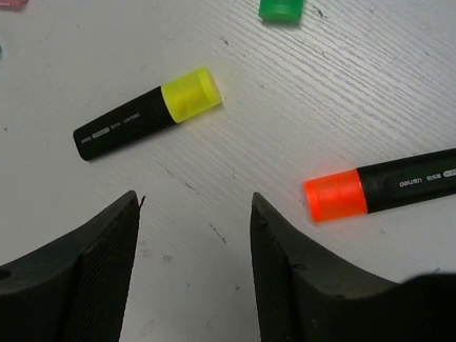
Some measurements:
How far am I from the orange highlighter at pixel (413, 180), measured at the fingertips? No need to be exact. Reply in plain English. Measured at the fingertips, my distance to the orange highlighter at pixel (413, 180) is 0.15 m.
